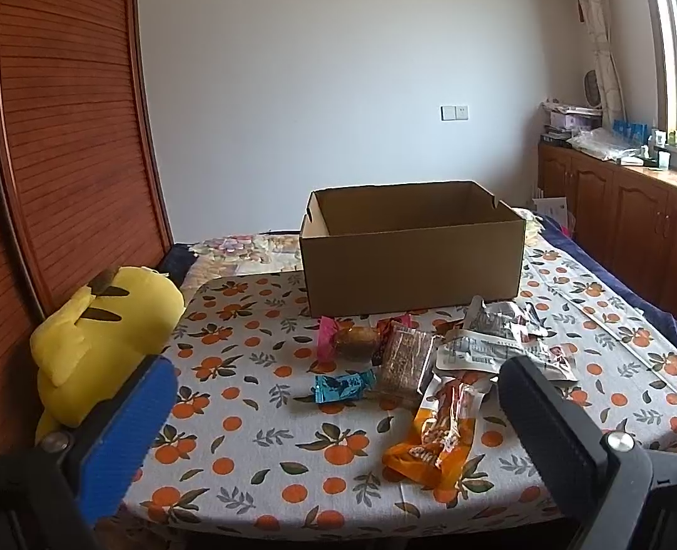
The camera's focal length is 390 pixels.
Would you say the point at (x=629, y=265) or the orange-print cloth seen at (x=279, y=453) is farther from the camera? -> The point at (x=629, y=265)
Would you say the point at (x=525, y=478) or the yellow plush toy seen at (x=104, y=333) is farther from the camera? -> The yellow plush toy seen at (x=104, y=333)
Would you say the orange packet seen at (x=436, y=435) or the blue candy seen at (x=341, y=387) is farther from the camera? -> The blue candy
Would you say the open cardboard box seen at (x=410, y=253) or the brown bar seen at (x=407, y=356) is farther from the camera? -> The open cardboard box
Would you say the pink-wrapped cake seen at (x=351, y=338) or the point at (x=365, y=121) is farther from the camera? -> The point at (x=365, y=121)
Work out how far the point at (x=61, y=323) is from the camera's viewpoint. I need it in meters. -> Approx. 0.571 m
